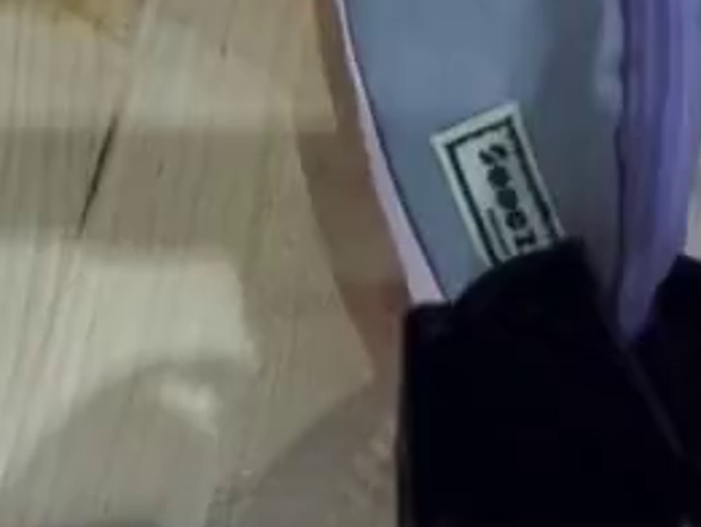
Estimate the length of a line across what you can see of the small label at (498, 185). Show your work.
Real size ≈ 1.9 cm
Opposite edges: (458, 199), (537, 172)
Size in pixels = sqrt((537 - 458)^2 + (199 - 172)^2) = 83 px
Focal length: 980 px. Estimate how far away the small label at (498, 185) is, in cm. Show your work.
Distance from the camera = focal length * real size / size in pixels = 980 * 1.9 / 83 = 22.4 cm
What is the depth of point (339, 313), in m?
0.26
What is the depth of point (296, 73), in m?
0.26
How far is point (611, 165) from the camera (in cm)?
20.0
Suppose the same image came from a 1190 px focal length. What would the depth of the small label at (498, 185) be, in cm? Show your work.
Distance from the camera = focal length * real size / size in pixels = 1190 * 1.9 / 83 = 27.2 cm
